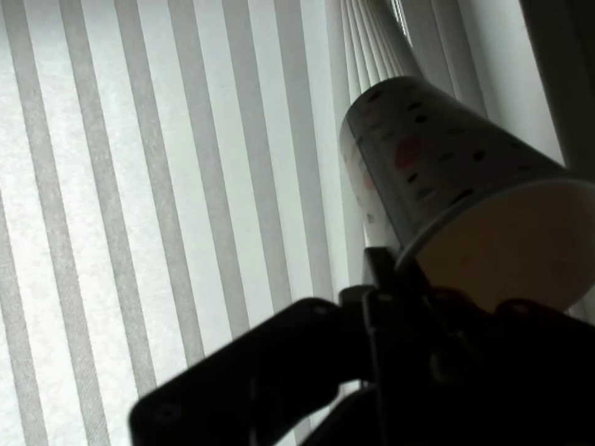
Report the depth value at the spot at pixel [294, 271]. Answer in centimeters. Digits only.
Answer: 47.3
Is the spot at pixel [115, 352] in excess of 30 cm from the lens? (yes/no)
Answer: Yes.
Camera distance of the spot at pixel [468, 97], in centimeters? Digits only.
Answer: 49.1
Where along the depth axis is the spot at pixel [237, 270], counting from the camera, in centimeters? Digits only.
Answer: 46.8
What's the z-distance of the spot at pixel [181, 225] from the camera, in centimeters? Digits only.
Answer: 46.4
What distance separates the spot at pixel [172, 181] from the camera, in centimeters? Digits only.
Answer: 46.3
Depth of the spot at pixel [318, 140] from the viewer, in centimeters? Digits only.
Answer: 46.8
